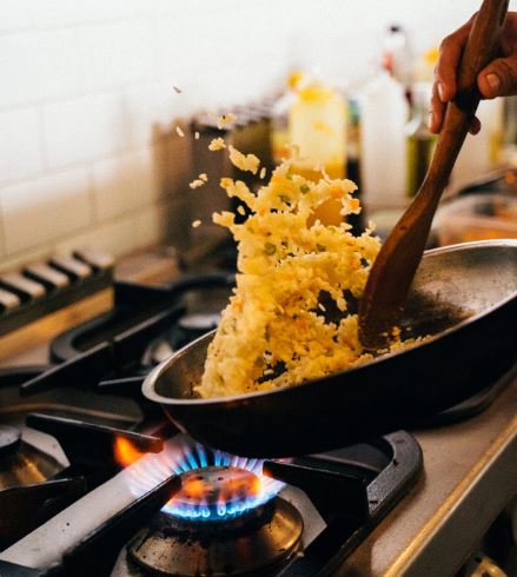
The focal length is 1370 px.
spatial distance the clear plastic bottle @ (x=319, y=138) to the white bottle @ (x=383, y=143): 0.16 m.
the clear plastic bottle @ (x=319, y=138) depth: 2.23 m.
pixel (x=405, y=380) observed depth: 1.33 m.
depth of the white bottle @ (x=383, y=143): 2.34 m.
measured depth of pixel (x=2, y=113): 1.89 m.
